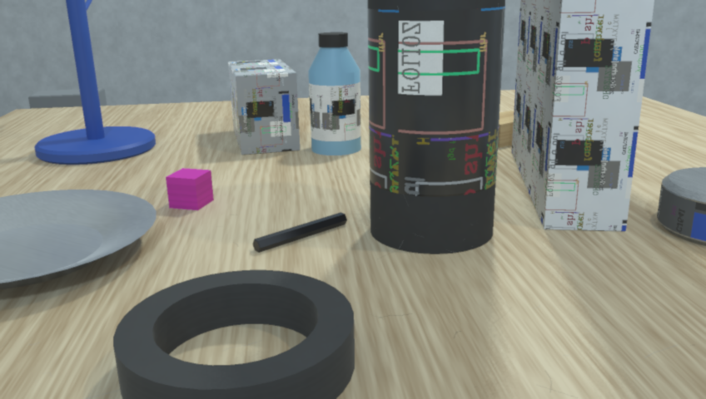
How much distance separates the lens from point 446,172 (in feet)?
1.35

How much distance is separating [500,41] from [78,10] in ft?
1.50

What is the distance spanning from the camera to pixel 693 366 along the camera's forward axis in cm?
30.3

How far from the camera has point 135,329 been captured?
0.977 feet

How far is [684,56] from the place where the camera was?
271.3cm

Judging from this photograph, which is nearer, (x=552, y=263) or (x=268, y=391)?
(x=268, y=391)

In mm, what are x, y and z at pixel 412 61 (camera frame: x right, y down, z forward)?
(36, -84, 394)

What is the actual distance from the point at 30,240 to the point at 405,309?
27.4 centimetres

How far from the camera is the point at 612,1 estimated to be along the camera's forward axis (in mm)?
414

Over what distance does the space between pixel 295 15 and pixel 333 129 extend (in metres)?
2.33

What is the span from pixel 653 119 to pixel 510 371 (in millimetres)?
615

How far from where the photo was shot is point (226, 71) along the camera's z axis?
298.6 cm

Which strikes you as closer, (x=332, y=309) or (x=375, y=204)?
(x=332, y=309)

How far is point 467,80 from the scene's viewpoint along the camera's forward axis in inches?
15.62

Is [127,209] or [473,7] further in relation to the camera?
[127,209]

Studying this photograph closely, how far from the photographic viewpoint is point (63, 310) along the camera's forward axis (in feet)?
1.21

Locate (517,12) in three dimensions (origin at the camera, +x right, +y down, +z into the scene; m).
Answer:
(0.690, -0.787, 2.742)
